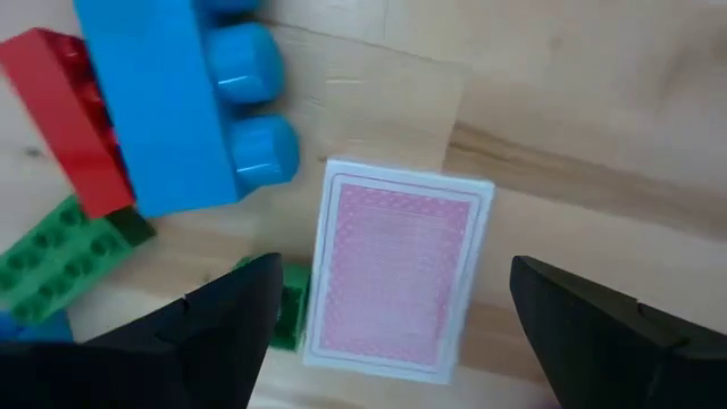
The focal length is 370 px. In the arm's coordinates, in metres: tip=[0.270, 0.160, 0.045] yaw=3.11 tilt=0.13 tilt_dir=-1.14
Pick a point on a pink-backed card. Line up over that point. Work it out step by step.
Pink-backed card: pixel (398, 228)
Going straight down, the gripper lands at: (395, 228)
Gap right in the picture ≈ 0.001 m
Gap up in the picture ≈ 0.000 m
Picture right, in the arm's axes = (cos(yaw), sin(yaw)) = (cos(3.11), sin(3.11)) = (-1.000, 0.032)
Picture up, in the arm's axes = (-sin(yaw), cos(yaw)) = (-0.032, -1.000)
Move = gap right × picture right + gap up × picture up = 0.001 × (-1.000, 0.032) + 0.000 × (-0.032, -1.000) = (-0.001, 0.000) m
Target = tip + move = (0.270, 0.160) + (-0.001, 0.000) = (0.269, 0.160) m
Length of the move = √((-0.001)² + 0.000²) = 0.001 m
Lined up already (within 0.02 m)? 0.001 < 0.02, so yes
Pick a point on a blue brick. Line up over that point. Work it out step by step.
Blue brick: pixel (172, 103)
Going straight down, the gripper lands at: (395, 228)
Gap right in the picture ≈ -0.078 m
Gap up in the picture ≈ 0.048 m
Picture right, in the arm's axes = (cos(yaw), sin(yaw)) = (cos(3.11), sin(3.11)) = (-1.000, 0.032)
Picture up, in the arm's axes = (-sin(yaw), cos(yaw)) = (-0.032, -1.000)
Move = gap right × picture right + gap up × picture up = -0.078 × (-1.000, 0.032) + 0.048 × (-0.032, -1.000) = (0.076, -0.050) m
Target = tip + move = (0.270, 0.160) + (0.076, -0.050) = (0.346, 0.110) m
Length of the move = √(0.076² + (-0.050)²) = 0.091 m
Lined up already (within 0.02 m)? 0.091 ≥ 0.02, so no
